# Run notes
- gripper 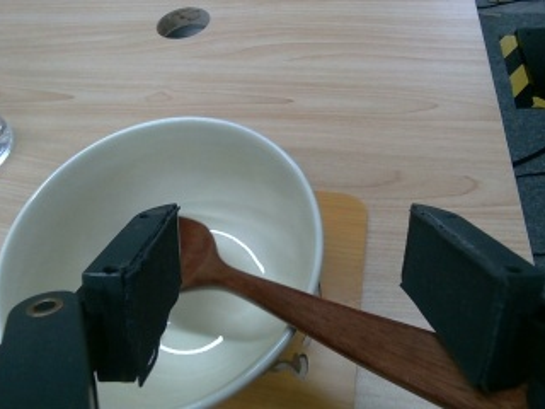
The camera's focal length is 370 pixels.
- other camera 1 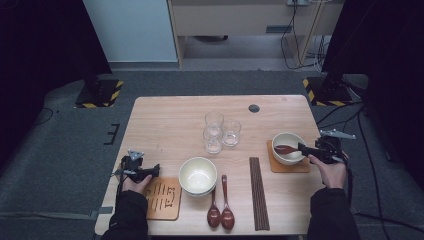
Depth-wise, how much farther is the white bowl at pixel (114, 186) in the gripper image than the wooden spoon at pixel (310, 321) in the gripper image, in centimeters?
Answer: 8.3 cm.
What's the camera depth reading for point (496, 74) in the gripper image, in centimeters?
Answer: 112.0 cm.
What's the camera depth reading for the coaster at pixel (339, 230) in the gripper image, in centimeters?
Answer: 20.3 cm.
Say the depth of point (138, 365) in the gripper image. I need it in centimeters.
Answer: 7.1 cm.
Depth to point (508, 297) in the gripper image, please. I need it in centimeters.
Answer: 6.5 cm.
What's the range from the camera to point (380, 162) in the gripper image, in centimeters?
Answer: 22.9 cm.
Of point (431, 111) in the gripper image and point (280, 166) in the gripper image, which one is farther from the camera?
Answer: Point (431, 111) in the gripper image.
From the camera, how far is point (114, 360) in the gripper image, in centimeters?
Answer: 6.9 cm.
